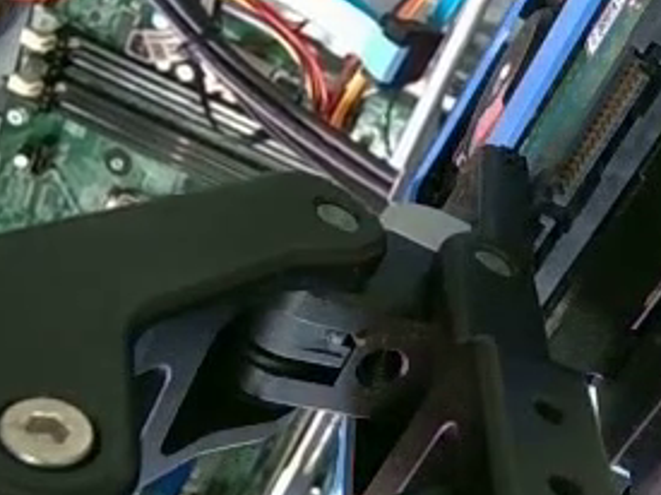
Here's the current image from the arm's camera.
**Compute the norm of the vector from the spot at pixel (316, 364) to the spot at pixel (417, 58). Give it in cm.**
It's about 9.7 centimeters.

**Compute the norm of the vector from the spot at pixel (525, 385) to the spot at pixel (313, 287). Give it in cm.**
It's about 2.7 centimeters.

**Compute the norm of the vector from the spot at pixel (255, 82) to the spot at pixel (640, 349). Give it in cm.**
It's about 22.4 centimeters.

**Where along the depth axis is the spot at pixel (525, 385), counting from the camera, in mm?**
It's roughly 92 millimeters from the lens.

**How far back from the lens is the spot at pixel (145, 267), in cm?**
About 9.3 centimeters.

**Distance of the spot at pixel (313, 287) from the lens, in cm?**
The camera is 10.6 centimeters from the spot at pixel (313, 287).

